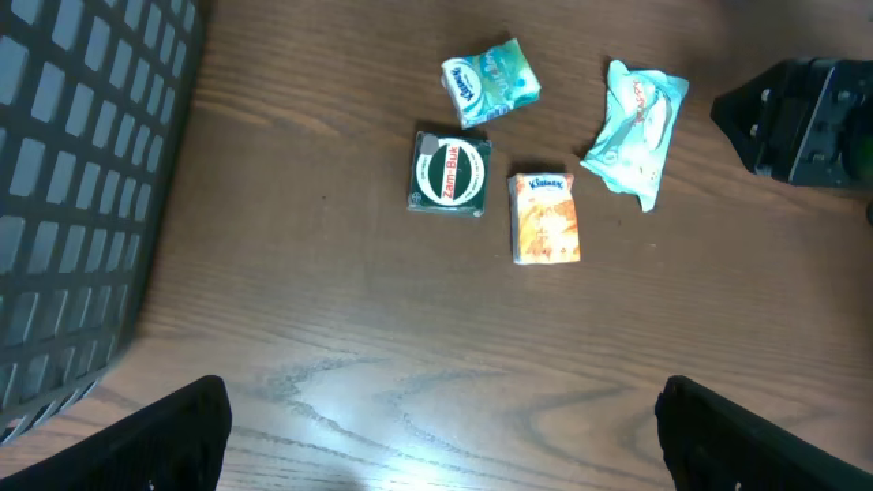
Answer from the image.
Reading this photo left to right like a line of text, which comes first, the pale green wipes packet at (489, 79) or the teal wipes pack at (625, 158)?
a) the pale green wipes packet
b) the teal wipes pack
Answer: a
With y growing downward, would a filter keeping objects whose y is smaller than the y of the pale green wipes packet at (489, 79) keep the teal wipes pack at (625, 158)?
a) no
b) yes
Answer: a
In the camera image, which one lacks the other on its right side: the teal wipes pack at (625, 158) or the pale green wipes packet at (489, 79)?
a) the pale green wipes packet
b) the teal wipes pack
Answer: b
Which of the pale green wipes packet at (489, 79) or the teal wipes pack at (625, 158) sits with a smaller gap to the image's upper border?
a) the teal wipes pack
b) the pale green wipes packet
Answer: b
